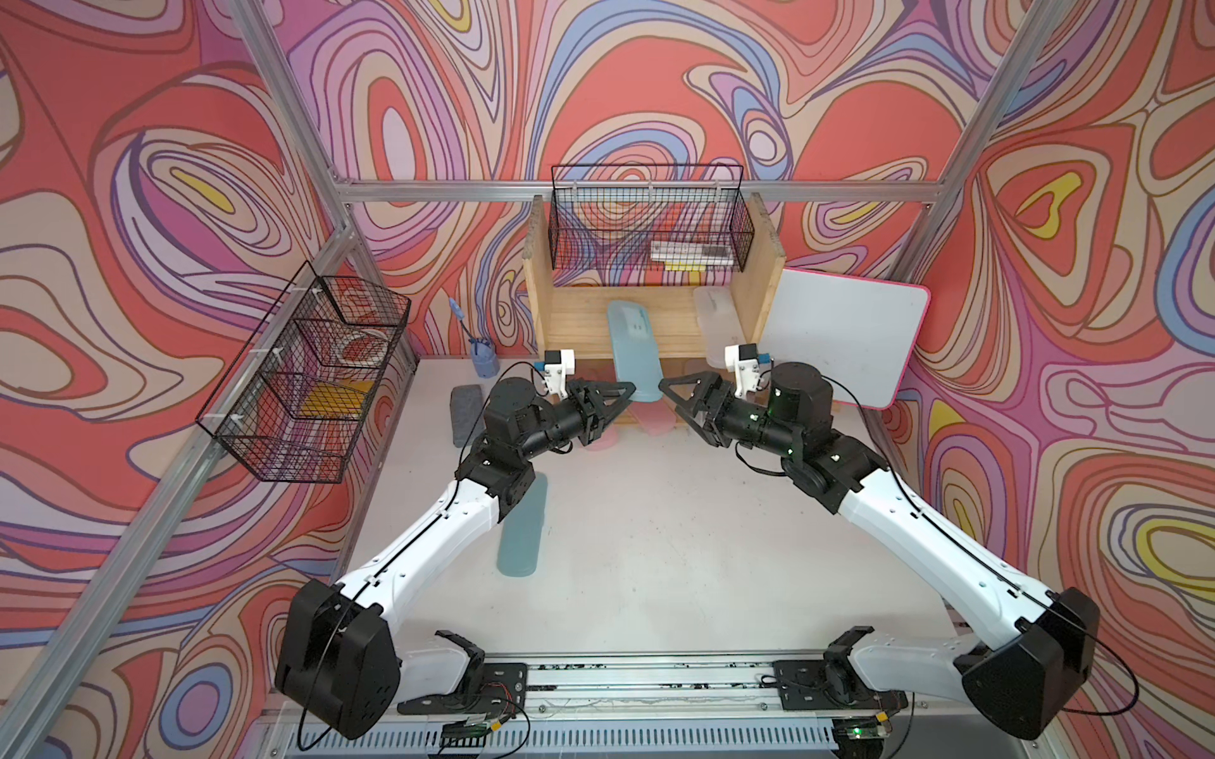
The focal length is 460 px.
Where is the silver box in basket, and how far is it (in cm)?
(676, 254), 83.3 cm
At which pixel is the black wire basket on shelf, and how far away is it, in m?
(650, 216), 0.982 m
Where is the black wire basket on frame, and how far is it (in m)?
(291, 408), 0.751 m
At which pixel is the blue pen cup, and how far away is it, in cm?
(485, 353), 112.7 cm
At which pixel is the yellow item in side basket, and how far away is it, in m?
(345, 398), 0.726 m
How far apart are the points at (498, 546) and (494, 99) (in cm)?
81.8
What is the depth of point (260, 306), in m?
0.73
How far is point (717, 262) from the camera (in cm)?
84.9
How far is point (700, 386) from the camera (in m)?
0.64
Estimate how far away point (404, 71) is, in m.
0.78
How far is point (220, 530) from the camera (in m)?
0.67
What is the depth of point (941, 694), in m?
0.52
